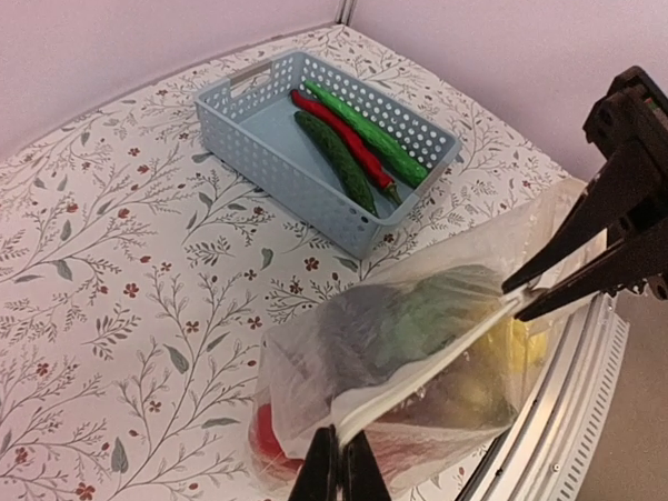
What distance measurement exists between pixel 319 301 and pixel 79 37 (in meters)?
0.51

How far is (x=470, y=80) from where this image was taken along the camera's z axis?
29.51 inches

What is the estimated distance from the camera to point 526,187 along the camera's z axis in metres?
0.58

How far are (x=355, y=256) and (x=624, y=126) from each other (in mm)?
330

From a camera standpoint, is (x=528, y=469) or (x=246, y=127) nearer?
(x=528, y=469)

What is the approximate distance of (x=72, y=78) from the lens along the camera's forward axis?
1.449 feet

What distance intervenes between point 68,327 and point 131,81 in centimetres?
42.9

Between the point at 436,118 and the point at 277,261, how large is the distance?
0.42 m

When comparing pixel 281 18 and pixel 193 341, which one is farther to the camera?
pixel 281 18

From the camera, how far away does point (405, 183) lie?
1.683 feet

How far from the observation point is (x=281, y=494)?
28.0cm

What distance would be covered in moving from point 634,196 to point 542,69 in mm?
692

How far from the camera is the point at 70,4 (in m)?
0.36

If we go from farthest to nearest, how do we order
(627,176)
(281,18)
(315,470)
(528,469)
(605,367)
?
(281,18), (605,367), (528,469), (627,176), (315,470)

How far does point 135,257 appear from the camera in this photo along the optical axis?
37.5 cm

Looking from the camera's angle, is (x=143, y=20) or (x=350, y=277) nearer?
(x=350, y=277)

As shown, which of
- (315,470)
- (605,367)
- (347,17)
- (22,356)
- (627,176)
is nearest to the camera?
(315,470)

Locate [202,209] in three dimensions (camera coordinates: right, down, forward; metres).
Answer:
(-0.155, -0.049, 0.428)

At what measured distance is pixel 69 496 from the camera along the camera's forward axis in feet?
0.75

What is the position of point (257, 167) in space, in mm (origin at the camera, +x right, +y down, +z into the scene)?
(-90, -97, 430)

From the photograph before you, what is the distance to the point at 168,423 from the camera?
0.961 ft

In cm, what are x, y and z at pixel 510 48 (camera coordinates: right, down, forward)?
(36.2, -41.5, 64.4)

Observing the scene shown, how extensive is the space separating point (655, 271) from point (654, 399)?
51.1 cm
